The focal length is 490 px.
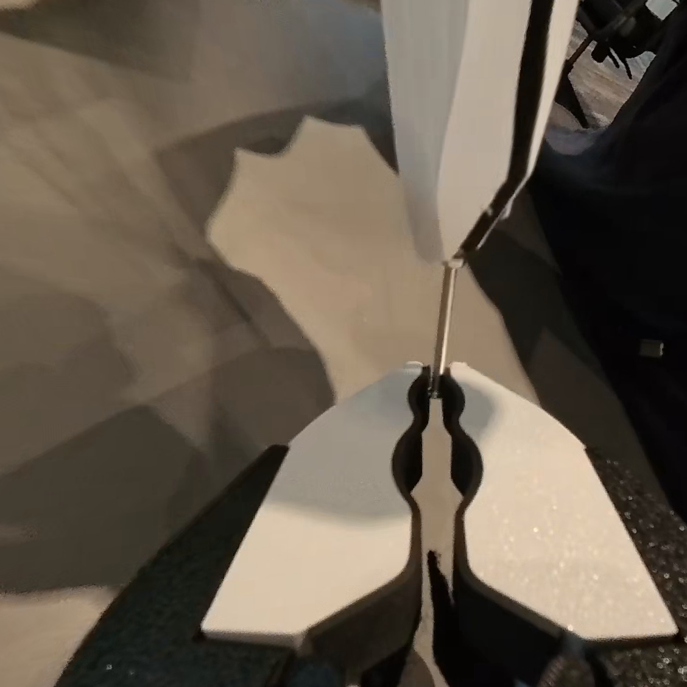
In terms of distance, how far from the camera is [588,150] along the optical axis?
0.980 ft

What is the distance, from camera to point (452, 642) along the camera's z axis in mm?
133

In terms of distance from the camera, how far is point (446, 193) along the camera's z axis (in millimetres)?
87

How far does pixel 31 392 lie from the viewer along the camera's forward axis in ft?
0.422

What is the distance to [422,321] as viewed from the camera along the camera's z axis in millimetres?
201

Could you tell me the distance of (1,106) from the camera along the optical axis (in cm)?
16.8

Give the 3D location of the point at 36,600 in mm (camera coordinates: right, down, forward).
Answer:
(-59, 53, 107)

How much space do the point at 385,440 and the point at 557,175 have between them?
0.259m

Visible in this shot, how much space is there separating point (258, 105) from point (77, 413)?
149 mm

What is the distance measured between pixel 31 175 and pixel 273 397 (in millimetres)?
87

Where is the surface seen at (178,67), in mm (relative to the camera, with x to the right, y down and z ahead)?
(-56, -100, 212)

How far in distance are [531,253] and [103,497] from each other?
238 mm

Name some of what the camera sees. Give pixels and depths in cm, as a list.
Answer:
- screw (444, 324): 12.6 cm

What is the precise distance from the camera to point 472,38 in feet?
0.229

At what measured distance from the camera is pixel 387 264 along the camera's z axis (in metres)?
0.209
